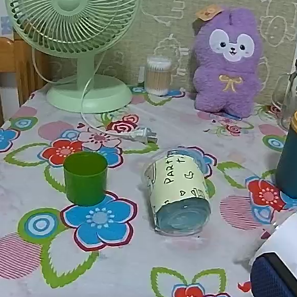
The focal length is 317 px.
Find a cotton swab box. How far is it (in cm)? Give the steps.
Pixel: (158, 75)
Opposite edges: (155, 95), (161, 56)
Span in pixels = sqrt((161 - 155)^2 + (95 - 56)^2) = 39 px
Physical span: about 8.6 cm
Depth = focal length * physical span / span in pixels = 317 * 8.6 / 39 = 69.9 cm
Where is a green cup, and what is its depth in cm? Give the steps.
Pixel: (84, 178)
Opposite edges: (85, 151), (85, 206)
Span in pixels = 206 - 151 = 55 px
Physical span: about 6.7 cm
Depth = focal length * physical span / span in pixels = 317 * 6.7 / 55 = 38.6 cm
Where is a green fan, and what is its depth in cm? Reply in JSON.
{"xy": [74, 17], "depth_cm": 45.1}
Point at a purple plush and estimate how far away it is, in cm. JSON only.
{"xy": [227, 61], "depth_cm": 56.0}
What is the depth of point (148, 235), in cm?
33.9
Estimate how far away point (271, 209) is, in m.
0.37
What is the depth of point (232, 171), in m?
0.45
